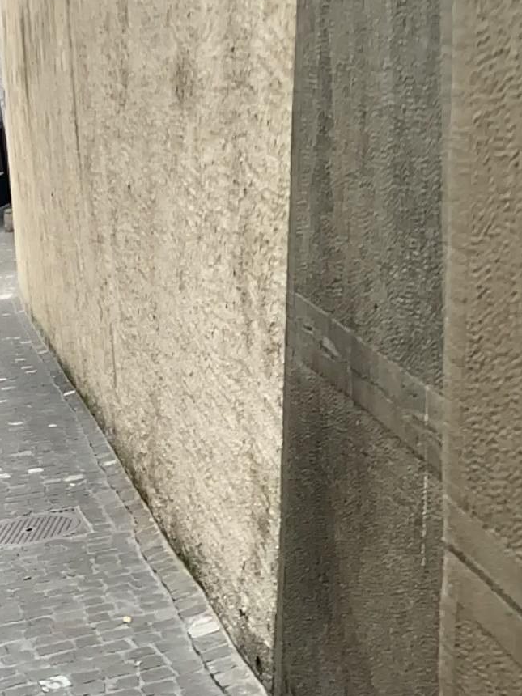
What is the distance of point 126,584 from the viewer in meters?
4.63

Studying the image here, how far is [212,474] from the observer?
3.87 m

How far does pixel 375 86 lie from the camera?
209 centimetres

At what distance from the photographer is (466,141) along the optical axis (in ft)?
4.66

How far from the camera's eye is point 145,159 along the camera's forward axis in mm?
4760

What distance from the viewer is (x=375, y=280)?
221 centimetres

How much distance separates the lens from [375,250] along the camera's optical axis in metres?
2.19

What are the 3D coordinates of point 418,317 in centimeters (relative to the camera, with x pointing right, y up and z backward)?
(24, 5, -203)

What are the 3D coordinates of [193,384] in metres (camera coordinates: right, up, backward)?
(-0.21, -0.11, -4.03)

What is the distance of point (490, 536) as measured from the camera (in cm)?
148

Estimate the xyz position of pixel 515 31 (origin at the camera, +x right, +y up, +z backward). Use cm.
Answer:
(25, 30, -130)

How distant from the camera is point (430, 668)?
7.20 feet
